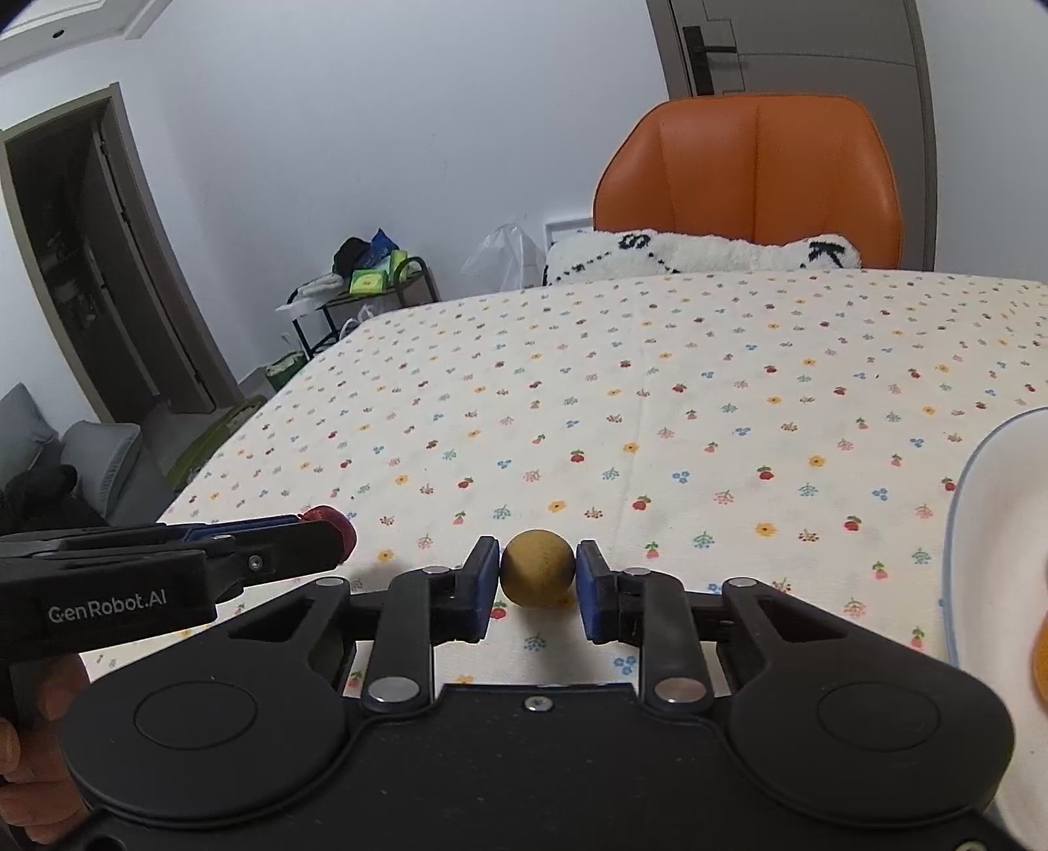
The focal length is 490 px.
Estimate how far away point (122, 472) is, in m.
1.014
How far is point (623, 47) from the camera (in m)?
1.135
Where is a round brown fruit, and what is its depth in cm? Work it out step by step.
Position in the image: (539, 567)
Edge pixels: (535, 608), (540, 529)
Size in the image = sqrt((540 - 535)**2 + (608 - 529)**2) = 79 px
True size ~ 2.2 cm
Distance from the camera = focal length * true size / size in the image = 490 * 2.2 / 79 = 13.6 cm
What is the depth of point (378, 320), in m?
0.487
